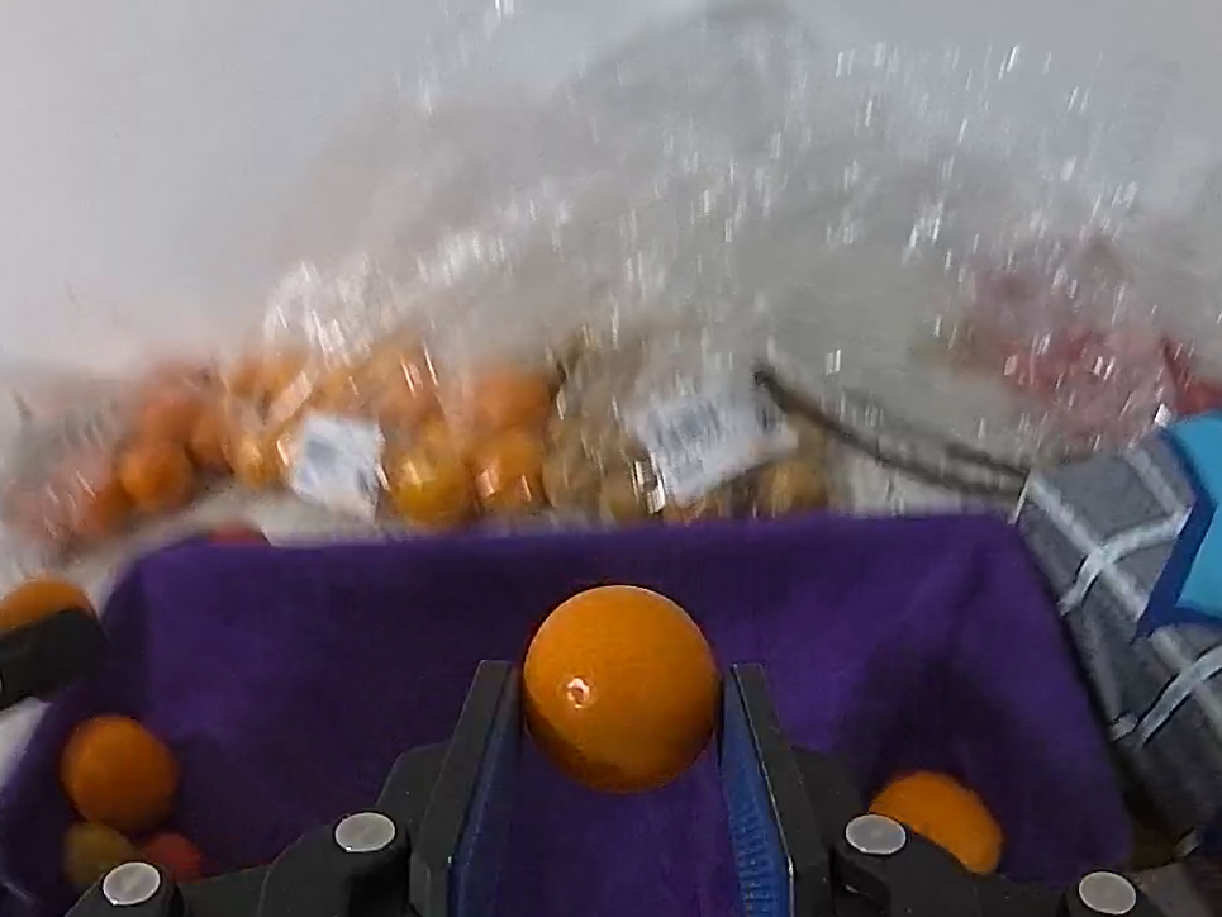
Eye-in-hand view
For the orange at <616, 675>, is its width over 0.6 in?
Yes.
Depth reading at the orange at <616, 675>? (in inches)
4.3
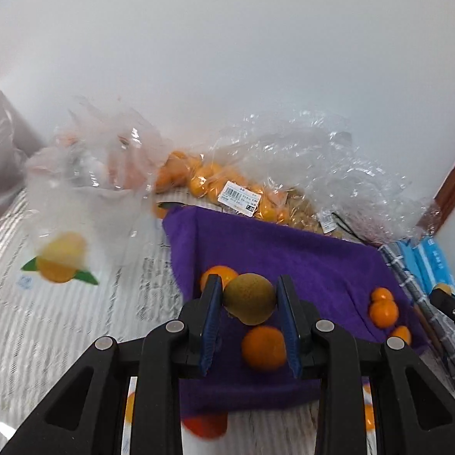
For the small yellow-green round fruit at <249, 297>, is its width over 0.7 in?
Yes.
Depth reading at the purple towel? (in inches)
12.9
